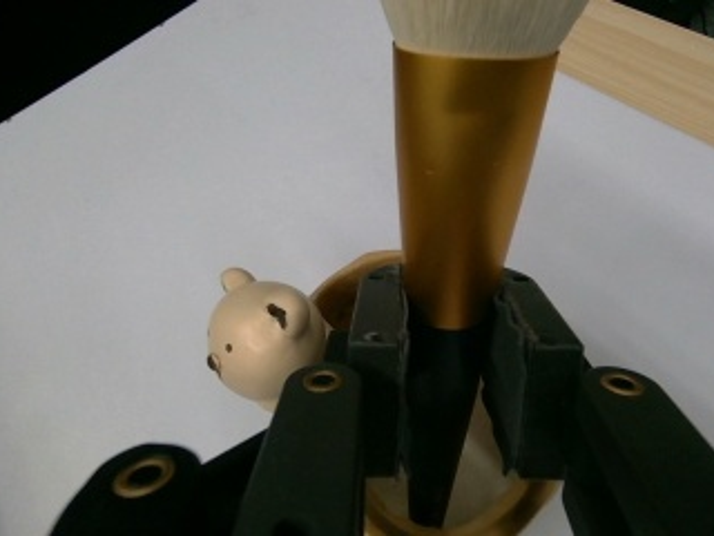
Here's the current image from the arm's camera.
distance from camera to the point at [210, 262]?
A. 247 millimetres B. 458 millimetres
A.
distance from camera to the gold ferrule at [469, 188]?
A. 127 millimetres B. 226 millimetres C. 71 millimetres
C.
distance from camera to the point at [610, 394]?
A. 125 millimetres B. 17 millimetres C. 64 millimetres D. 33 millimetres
C.
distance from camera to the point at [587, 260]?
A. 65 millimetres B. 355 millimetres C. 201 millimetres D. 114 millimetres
C.
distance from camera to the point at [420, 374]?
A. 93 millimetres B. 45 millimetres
A.
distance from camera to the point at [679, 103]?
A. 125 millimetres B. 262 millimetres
B.
